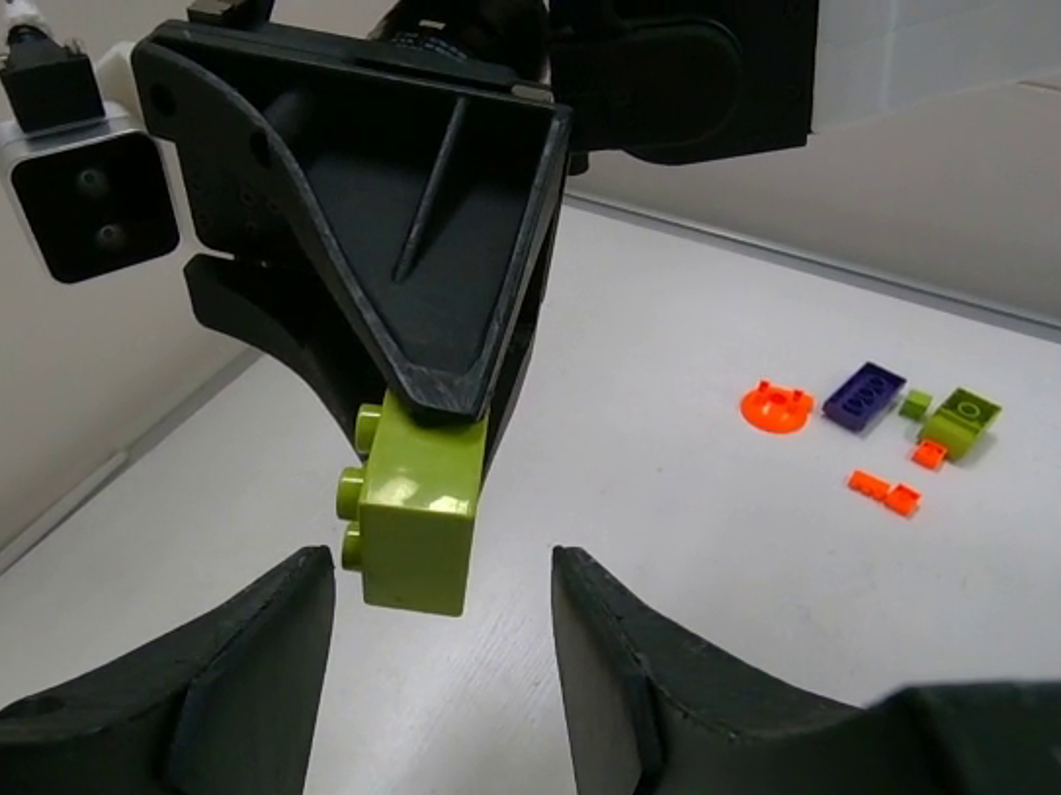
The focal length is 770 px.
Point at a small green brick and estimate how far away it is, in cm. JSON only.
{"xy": [411, 506], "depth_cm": 12.3}
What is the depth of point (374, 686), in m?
0.422
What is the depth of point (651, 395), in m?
0.567
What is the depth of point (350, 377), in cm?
18.1
